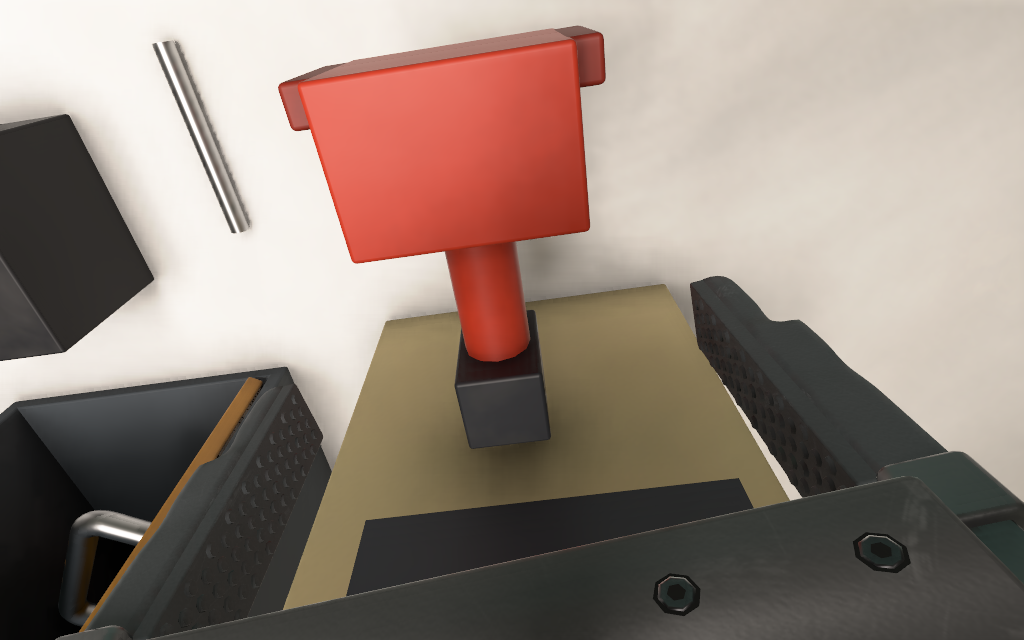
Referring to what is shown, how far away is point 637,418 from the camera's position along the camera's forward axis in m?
0.297

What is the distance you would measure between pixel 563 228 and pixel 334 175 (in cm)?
8.2

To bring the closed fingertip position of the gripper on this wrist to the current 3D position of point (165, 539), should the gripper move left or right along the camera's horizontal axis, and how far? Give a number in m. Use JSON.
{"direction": "left", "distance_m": 0.063}

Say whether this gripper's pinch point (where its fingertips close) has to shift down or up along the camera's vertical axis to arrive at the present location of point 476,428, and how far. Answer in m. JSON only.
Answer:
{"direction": "down", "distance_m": 0.039}

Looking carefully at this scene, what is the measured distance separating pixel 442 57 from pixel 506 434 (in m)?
0.162

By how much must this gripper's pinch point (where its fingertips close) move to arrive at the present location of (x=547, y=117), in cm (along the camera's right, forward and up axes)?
(1.6, 2.7, 7.9)

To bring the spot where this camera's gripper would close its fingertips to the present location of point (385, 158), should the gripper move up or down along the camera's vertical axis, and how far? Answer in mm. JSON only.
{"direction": "up", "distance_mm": 67}

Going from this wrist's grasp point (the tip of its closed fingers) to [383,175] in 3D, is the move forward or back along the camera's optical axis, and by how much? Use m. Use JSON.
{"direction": "forward", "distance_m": 0.035}

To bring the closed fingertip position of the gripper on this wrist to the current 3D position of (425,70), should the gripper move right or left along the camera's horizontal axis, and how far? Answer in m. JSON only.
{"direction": "left", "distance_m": 0.023}

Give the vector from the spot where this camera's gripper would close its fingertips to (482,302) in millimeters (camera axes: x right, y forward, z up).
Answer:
(-8, 87, 20)

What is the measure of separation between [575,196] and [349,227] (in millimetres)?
82

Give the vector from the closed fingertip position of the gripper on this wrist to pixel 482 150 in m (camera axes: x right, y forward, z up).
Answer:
(-0.005, 0.032, 0.069)

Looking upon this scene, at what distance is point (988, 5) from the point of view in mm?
332

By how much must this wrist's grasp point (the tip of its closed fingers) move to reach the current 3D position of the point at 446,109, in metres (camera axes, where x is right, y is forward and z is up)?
(-0.017, 0.025, 0.081)

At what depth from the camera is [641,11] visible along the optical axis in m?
0.331

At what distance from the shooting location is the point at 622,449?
27.9cm

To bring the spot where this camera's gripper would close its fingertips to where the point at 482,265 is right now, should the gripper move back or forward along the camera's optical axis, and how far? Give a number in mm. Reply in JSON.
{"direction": "forward", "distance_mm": 78}

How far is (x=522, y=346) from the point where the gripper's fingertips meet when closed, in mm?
106

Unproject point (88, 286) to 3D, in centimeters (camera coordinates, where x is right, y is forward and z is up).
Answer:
(-26.9, 35.0, 2.1)

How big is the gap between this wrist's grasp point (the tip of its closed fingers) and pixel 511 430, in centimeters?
11.2
